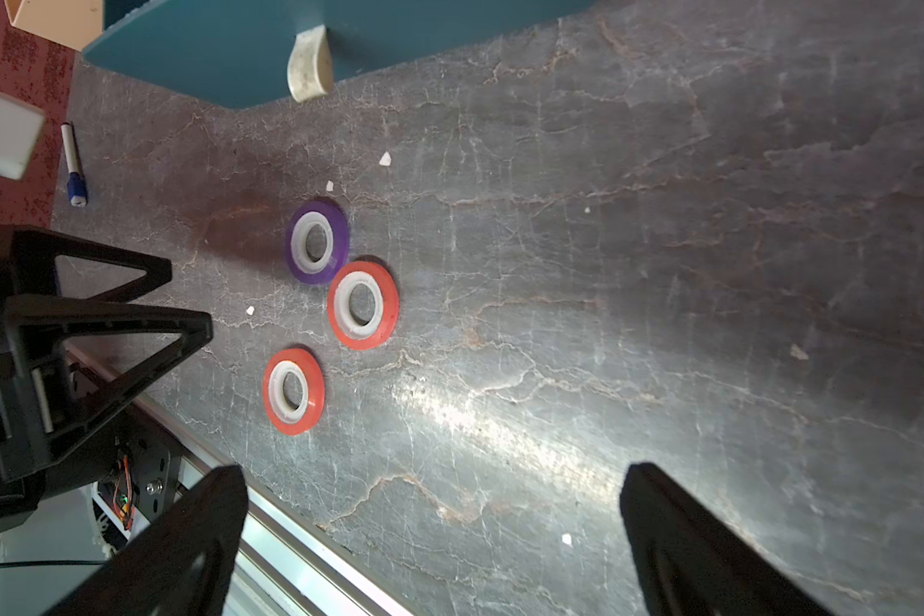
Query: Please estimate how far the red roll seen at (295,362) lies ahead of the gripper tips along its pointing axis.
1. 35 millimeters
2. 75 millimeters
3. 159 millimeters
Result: 3
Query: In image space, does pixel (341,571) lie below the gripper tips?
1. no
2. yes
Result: 2
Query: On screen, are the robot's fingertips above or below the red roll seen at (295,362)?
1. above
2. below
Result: 2
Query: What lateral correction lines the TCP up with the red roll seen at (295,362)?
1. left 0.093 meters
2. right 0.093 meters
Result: 1
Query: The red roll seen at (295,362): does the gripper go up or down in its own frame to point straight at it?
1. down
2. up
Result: 1
